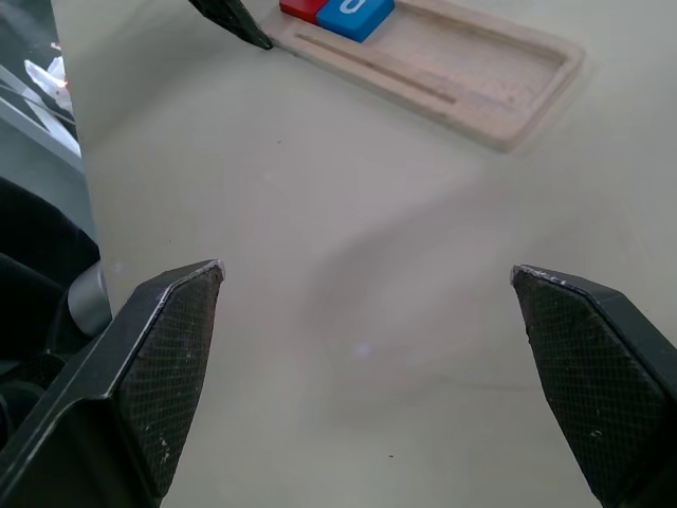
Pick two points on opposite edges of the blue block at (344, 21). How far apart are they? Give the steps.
Actual size ~ 3.5 cm
Endpoints: (317, 21), (381, 21)
Apparent size = 381 - 317 = 64 px
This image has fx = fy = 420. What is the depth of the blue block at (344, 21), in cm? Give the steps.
Depth = focal length * actual size / apparent size = 420 * 3.5 / 64 = 23.0 cm
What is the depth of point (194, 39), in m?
0.26
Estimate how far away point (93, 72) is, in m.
0.28
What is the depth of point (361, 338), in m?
0.15
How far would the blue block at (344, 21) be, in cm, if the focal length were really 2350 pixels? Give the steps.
Depth = focal length * actual size / apparent size = 2350 * 3.5 / 64 = 128.5 cm
